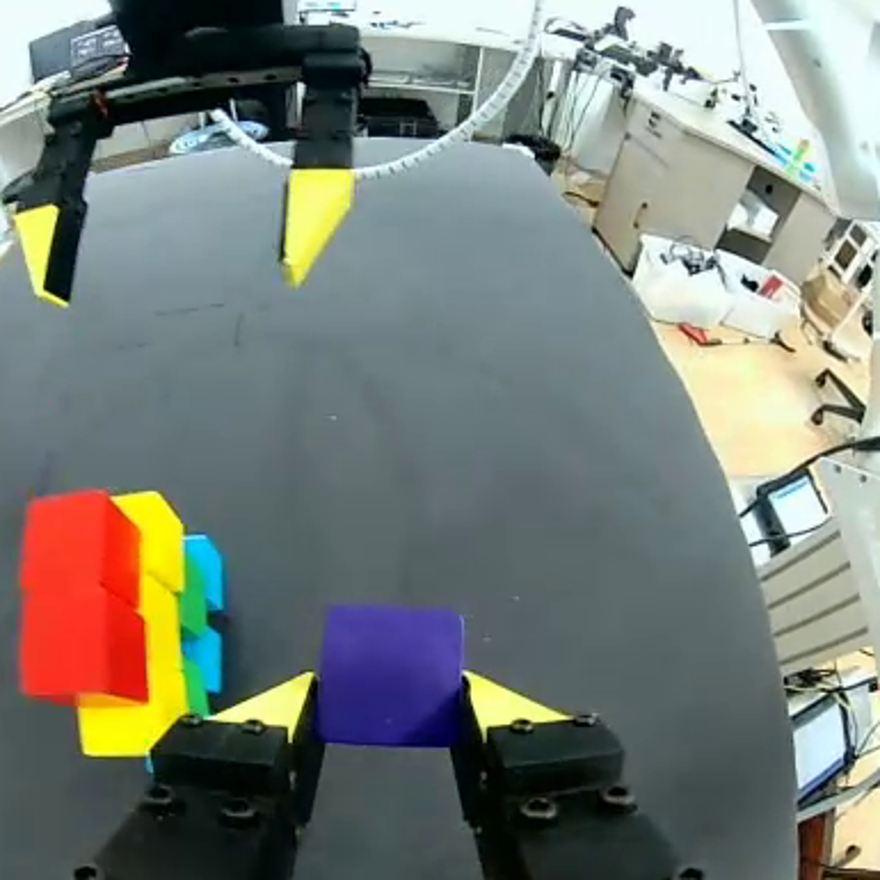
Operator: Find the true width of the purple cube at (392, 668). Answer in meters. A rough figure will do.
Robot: I'd estimate 0.03m.
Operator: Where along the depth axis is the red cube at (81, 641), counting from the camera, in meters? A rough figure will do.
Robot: It's roughly 0.11m from the lens.
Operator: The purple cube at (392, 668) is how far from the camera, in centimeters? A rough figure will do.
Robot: Maybe 10cm.
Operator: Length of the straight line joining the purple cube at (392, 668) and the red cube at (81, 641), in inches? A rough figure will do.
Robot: Best guess: 3in.
